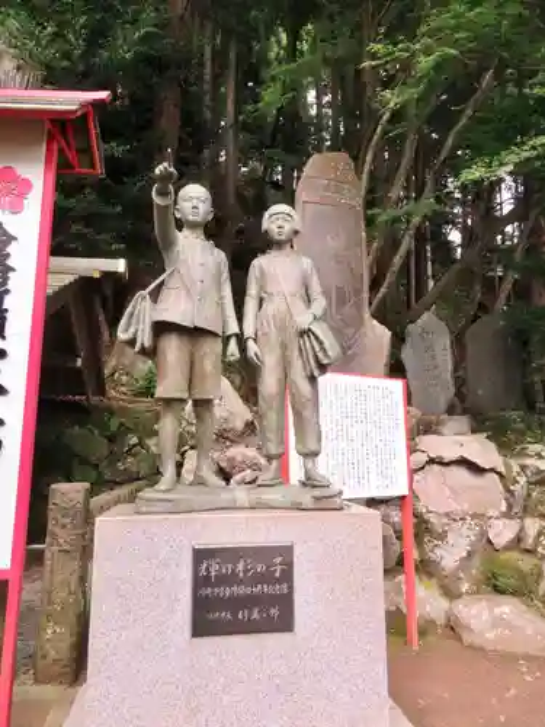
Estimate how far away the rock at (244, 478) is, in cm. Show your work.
Edge pixels: (230, 478), (258, 475)
True size ≈ 26.9 cm
Size in the image = √((258 - 230)² + (478 - 475)²) = 28 px
Focal length ≈ 580 px
Depth = focal length · true size / size in the image = 580 · 26.9 / 28 = 557.2 cm
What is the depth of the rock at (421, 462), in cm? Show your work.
Edge pixels: (418, 450), (418, 471)
True size ≈ 23.4 cm
Size in the image = 471 - 450 = 21 px
Depth = focal length · true size / size in the image = 580 · 23.4 / 21 = 646.3 cm
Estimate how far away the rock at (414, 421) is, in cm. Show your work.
Edge pixels: (412, 406), (412, 439)
True size ≈ 42.0 cm
Size in the image = 439 - 406 = 33 px
Depth = focal length · true size / size in the image = 580 · 42.0 / 33 = 738.2 cm
